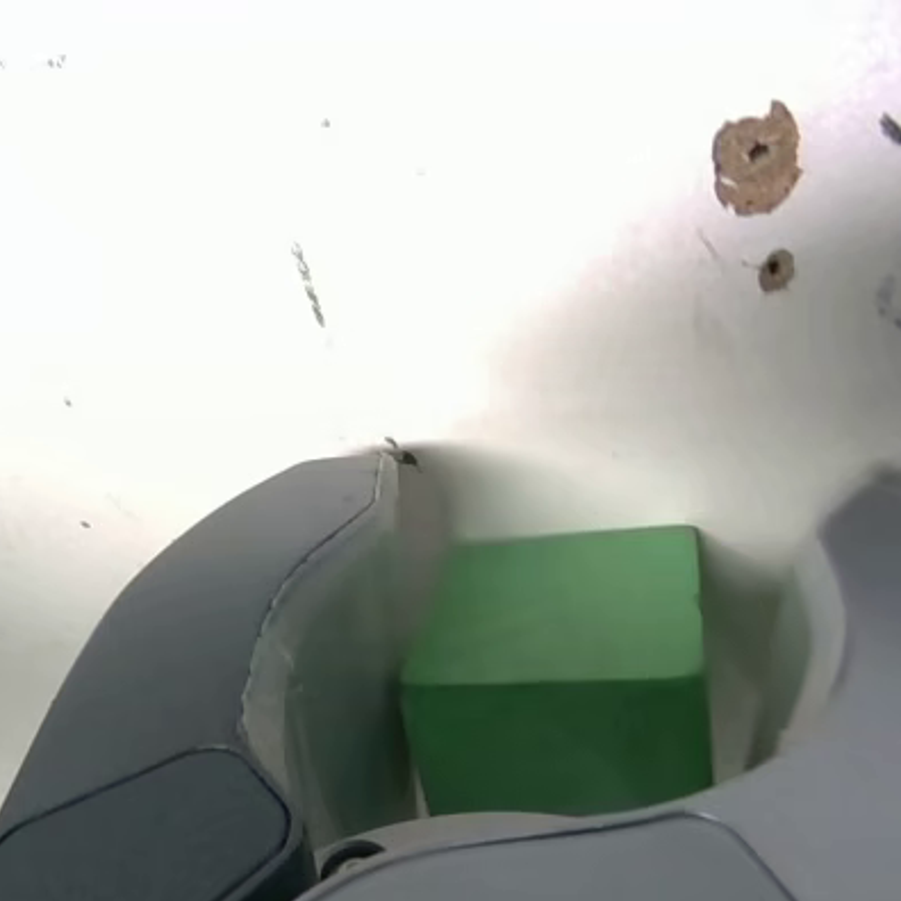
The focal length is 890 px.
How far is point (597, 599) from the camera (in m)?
0.126
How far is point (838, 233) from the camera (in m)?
0.114
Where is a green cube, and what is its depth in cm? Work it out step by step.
Pixel: (556, 672)
Endpoints: (402, 681), (707, 665)
Apparent span = sqrt((707 - 402)^2 + (681 - 665)^2) = 305 px
Actual span ≈ 3.9 cm
Distance from the camera = focal length * actual span / apparent span = 890 * 3.9 / 305 = 11.4 cm
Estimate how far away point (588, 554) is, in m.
0.137
